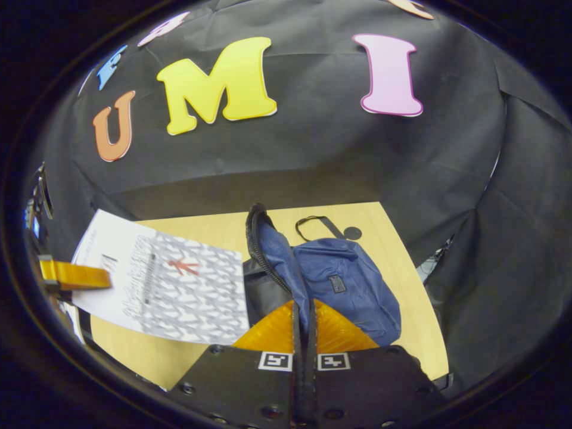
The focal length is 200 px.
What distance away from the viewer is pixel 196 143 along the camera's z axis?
1.766 ft

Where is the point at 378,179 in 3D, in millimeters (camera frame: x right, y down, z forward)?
(303, -138, 591)

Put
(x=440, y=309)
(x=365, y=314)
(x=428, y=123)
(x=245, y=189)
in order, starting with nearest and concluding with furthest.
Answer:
(x=365, y=314)
(x=428, y=123)
(x=245, y=189)
(x=440, y=309)

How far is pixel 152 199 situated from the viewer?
2.260 feet

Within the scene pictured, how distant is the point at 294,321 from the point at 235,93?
1.901 feet

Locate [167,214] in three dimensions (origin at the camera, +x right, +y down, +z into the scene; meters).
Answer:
(-0.529, -0.013, 0.757)

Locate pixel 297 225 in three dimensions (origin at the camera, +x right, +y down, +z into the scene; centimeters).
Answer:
(3.8, 3.9, 63.7)

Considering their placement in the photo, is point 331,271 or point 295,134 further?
point 295,134

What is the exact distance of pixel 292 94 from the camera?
422mm

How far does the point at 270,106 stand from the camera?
452 millimetres

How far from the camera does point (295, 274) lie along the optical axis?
141mm

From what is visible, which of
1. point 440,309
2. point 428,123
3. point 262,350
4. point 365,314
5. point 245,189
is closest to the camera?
point 262,350

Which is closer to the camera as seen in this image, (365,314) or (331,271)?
(365,314)

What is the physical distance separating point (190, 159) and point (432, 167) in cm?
78.9

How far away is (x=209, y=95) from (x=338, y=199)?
583 mm

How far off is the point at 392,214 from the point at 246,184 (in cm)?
56.3

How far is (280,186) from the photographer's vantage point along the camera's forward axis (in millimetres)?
631

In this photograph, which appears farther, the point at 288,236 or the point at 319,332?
the point at 288,236

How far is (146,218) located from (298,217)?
744 mm

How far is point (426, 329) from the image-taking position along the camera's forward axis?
0.288m

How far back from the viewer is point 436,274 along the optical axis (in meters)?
0.857

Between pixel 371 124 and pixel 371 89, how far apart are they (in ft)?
0.374

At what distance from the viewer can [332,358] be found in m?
0.058
